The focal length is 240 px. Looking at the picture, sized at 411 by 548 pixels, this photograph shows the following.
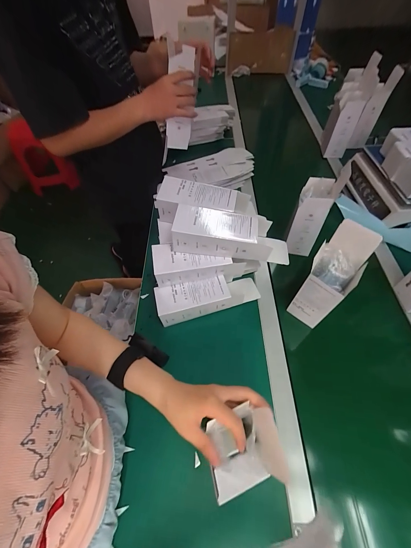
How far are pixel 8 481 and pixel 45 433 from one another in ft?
0.114

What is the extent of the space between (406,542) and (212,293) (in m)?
0.754

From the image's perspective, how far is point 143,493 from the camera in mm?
413

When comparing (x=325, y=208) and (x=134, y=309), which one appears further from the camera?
(x=134, y=309)

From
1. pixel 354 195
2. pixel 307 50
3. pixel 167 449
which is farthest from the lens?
pixel 307 50

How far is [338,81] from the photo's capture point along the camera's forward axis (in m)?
1.255

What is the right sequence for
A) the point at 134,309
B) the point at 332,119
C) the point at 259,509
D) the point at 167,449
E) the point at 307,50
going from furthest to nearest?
the point at 307,50
the point at 134,309
the point at 332,119
the point at 167,449
the point at 259,509

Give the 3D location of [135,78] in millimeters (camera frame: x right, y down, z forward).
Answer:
(-180, -504, 627)

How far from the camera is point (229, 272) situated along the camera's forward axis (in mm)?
548

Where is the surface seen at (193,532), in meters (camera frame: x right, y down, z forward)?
(-0.020, 0.409, 0.385)

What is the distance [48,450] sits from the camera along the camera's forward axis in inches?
7.82

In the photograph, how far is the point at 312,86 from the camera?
4.315ft

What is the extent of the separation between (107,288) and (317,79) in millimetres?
1476

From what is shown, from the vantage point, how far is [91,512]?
0.298 metres

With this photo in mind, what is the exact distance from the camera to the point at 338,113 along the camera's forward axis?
81.4 centimetres

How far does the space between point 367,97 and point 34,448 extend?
112.0cm

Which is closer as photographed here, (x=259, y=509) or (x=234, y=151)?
(x=259, y=509)

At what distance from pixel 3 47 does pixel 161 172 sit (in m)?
0.435

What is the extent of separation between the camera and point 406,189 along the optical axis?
24.56 inches

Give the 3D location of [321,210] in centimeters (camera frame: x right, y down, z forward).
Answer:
(26.2, -14.2, 54.7)

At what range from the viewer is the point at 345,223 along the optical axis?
1.380ft

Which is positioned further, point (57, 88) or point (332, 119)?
point (332, 119)

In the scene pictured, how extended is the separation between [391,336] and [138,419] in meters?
0.661
